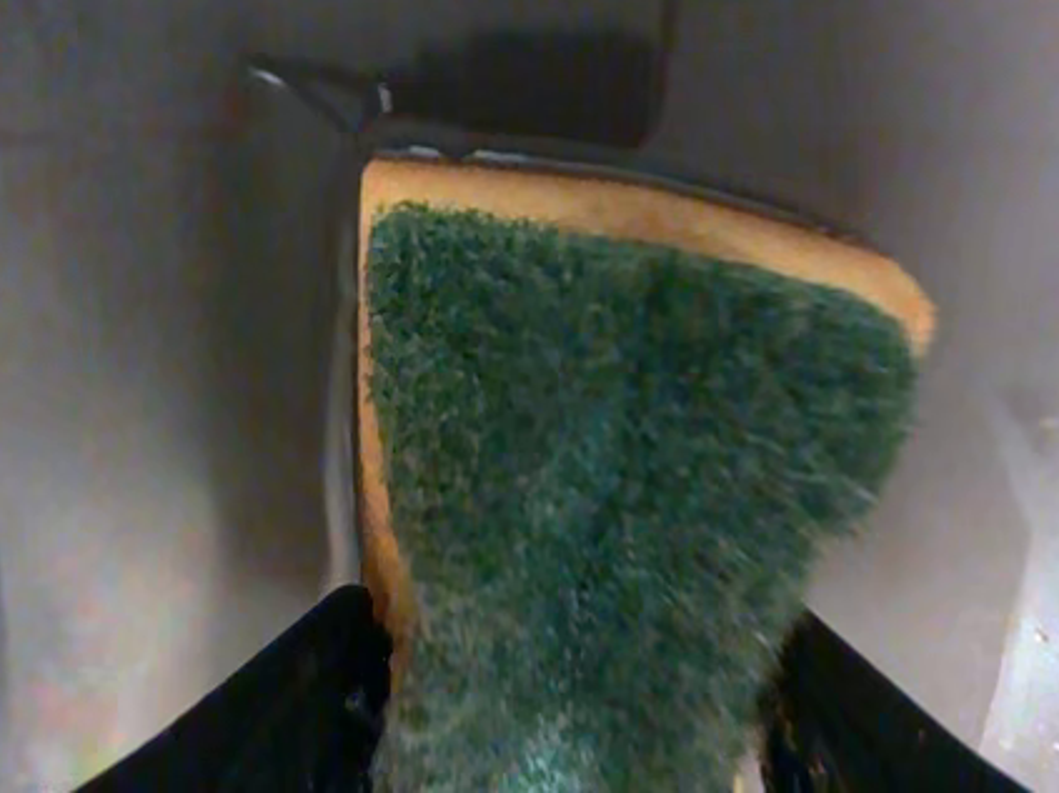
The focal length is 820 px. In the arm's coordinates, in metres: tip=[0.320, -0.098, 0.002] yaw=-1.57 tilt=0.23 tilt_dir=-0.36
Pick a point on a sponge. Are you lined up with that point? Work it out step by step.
Sponge: at (609, 469)
Where the gripper would land: (555, 631)
Gap right in the picture ≈ 0.004 m
Gap up in the picture ≈ 0.024 m
Picture right, in the arm's axes = (cos(yaw), sin(yaw)) = (cos(-1.57), sin(-1.57)) = (0.001, -1.000)
Picture up, in the arm's axes = (-sin(yaw), cos(yaw)) = (1.000, 0.001)
Move = gap right × picture right + gap up × picture up = 0.004 × (0.001, -1.000) + 0.024 × (1.000, 0.001) = (0.024, -0.004) m
Goal = tip + move = (0.320, -0.098) + (0.024, -0.004) = (0.344, -0.102) m
Distance to move = √(0.024² + (-0.004)²) = 0.024 m
Lined up (within 0.02 m)? 0.024 ≥ 0.02, so no
